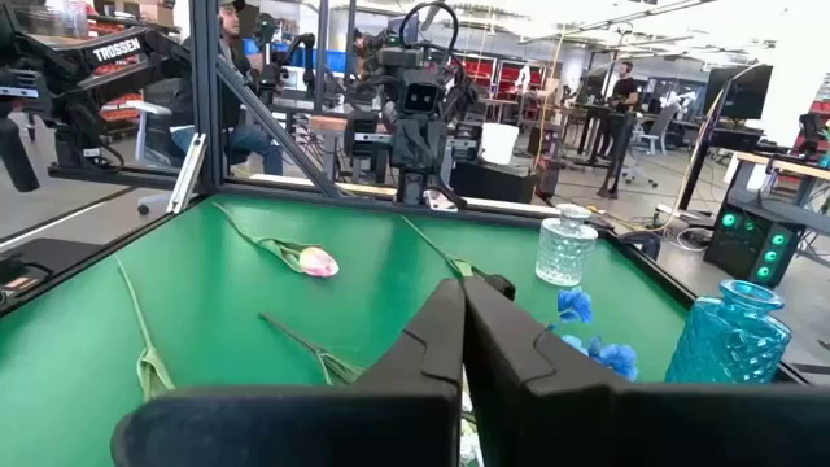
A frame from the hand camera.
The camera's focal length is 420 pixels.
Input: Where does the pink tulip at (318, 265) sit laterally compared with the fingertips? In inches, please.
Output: left: 5.0 in
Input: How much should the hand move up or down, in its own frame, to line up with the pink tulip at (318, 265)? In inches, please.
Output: down: 6.3 in
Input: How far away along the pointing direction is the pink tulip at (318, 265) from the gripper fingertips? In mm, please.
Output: 361 mm
